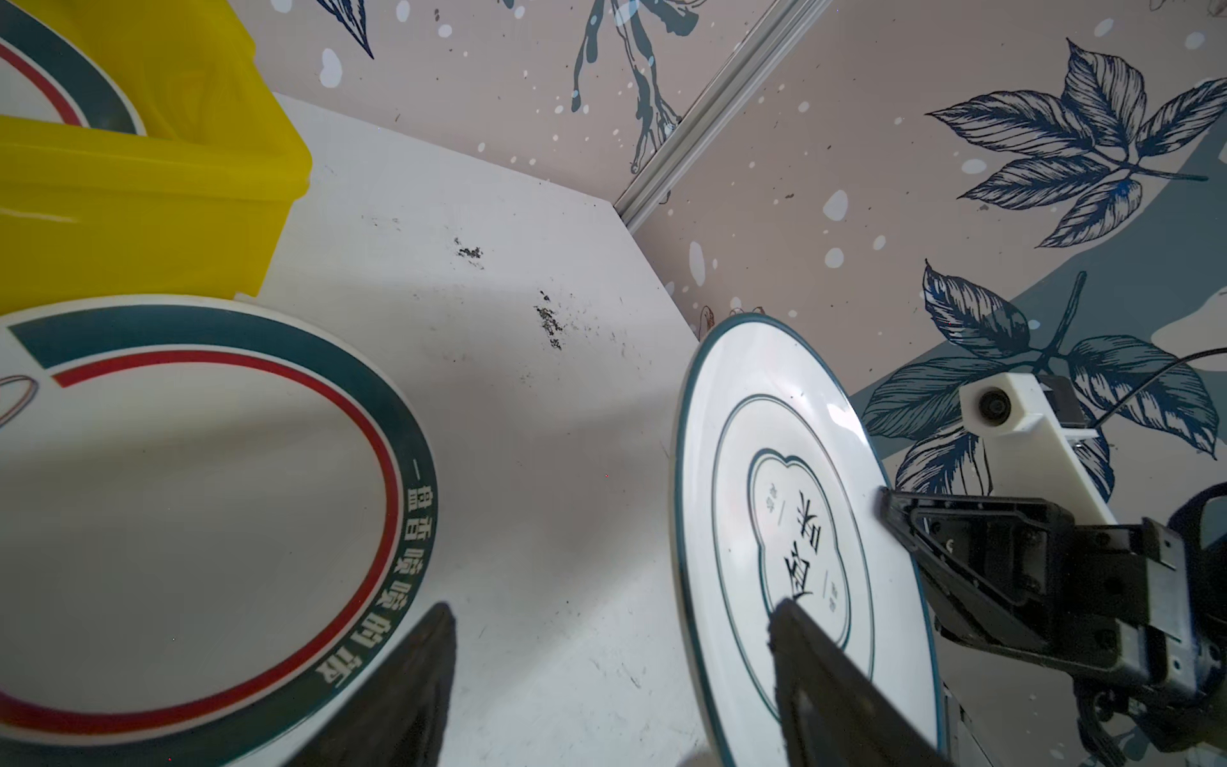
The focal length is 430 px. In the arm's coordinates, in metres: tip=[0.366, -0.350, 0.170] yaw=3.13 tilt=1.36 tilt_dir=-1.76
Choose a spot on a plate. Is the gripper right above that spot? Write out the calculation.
Plate: at (219, 509)
Where the gripper would land: (362, 748)
Offset right in the picture ≈ -0.088 m
Offset up in the picture ≈ 0.066 m
Picture right, in the arm's axes = (cos(yaw), sin(yaw)) = (cos(3.13), sin(3.13)) = (-1.000, 0.012)
Picture up, in the arm's axes = (-sin(yaw), cos(yaw)) = (-0.012, -1.000)
Move = offset right × picture right + offset up × picture up = -0.088 × (-1.000, 0.012) + 0.066 × (-0.012, -1.000) = (0.087, -0.067) m
New position = tip + move = (0.366, -0.350) + (0.087, -0.067) = (0.453, -0.417) m
Length of the move = √(0.087² + (-0.067)²) = 0.110 m
Lined up (within 0.02 m)? 0.110 ≥ 0.02, so no
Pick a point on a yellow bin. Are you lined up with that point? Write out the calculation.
Yellow bin: at (160, 211)
Where the gripper would land: (362, 748)
Offset right in the picture ≈ -0.150 m
Offset up in the picture ≈ 0.123 m
Picture right, in the arm's axes = (cos(yaw), sin(yaw)) = (cos(3.13), sin(3.13)) = (-1.000, 0.012)
Picture up, in the arm's axes = (-sin(yaw), cos(yaw)) = (-0.012, -1.000)
Move = offset right × picture right + offset up × picture up = -0.150 × (-1.000, 0.012) + 0.123 × (-0.012, -1.000) = (0.149, -0.125) m
New position = tip + move = (0.366, -0.350) + (0.149, -0.125) = (0.515, -0.475) m
Length of the move = √(0.149² + (-0.125)²) = 0.194 m
Lined up (within 0.02 m)? 0.194 ≥ 0.02, so no
